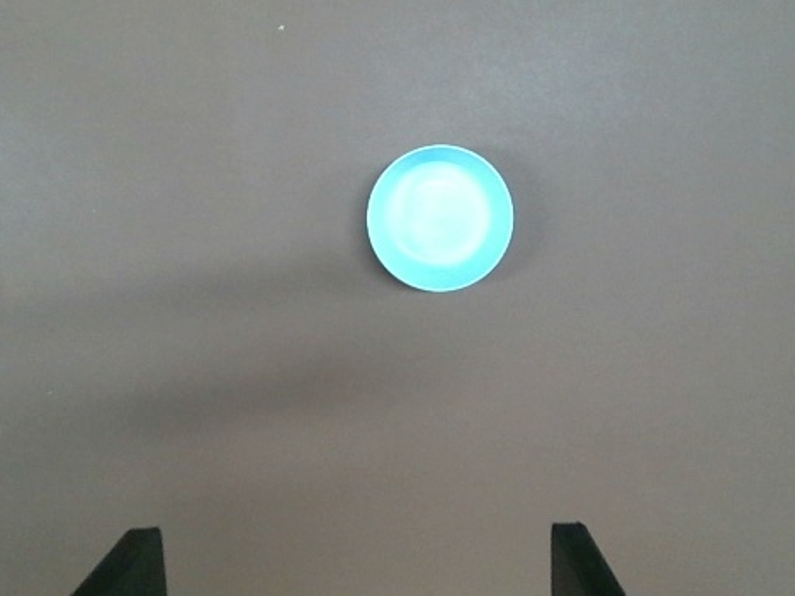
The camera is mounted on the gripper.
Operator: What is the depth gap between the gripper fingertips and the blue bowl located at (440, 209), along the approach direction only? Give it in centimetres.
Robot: 42.4 centimetres.
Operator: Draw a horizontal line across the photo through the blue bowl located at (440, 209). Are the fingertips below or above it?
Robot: Below.
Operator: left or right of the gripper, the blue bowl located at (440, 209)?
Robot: Right.
